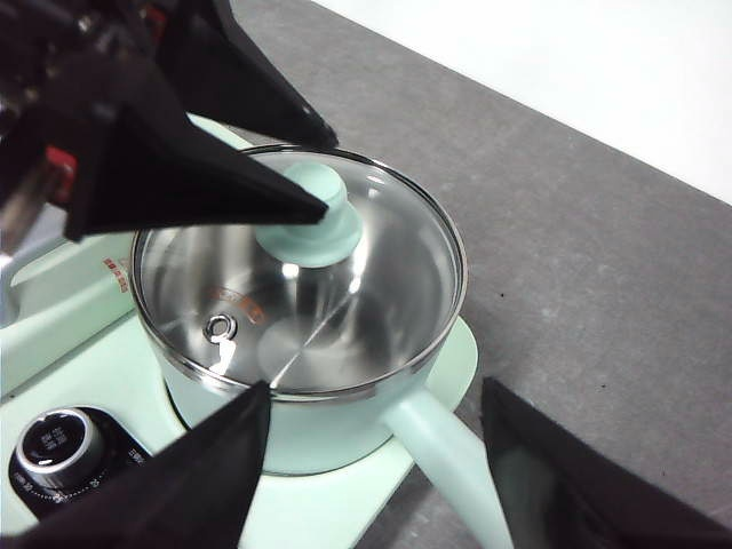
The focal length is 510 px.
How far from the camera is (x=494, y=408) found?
0.348ft

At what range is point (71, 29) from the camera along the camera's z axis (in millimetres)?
124

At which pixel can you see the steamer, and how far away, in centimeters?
(333,429), 22.7 centimeters

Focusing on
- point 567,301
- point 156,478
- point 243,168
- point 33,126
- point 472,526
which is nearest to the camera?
point 156,478

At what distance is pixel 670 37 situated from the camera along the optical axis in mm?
519

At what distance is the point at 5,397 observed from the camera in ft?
0.892

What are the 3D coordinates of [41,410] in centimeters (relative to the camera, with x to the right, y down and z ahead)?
(-17.5, 7.2, 27.1)

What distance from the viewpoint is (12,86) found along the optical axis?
0.122 meters

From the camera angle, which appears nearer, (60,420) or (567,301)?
(60,420)

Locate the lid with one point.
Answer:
(300,276)

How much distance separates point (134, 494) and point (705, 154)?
0.644 metres

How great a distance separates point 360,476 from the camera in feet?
0.892

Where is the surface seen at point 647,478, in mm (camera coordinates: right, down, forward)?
(185, 140, 351)

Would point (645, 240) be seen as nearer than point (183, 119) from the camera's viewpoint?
No

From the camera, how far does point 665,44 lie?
52.6cm

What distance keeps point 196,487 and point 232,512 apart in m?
0.019

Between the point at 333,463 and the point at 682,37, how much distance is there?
0.530 metres

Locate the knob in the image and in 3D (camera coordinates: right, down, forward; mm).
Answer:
[309,245], at (-29, -12, 224)

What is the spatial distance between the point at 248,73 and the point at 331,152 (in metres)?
0.096

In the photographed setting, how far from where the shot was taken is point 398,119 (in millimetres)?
595
